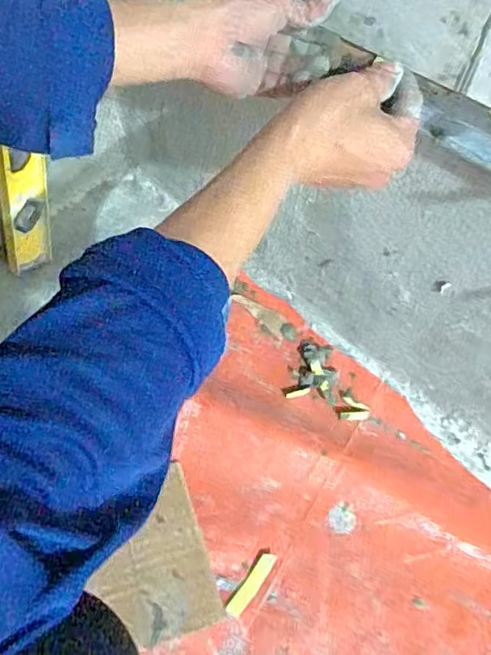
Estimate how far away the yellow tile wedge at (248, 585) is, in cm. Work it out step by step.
Edges: (273, 554), (228, 617)
Actual span ≈ 7.1 cm
Apparent span = √((273 − 228)² + (617 − 554)²) = 77 px
Focal length ≈ 560 px
Depth = focal length × actual span / apparent span = 560 × 7.1 / 77 = 51.6 cm
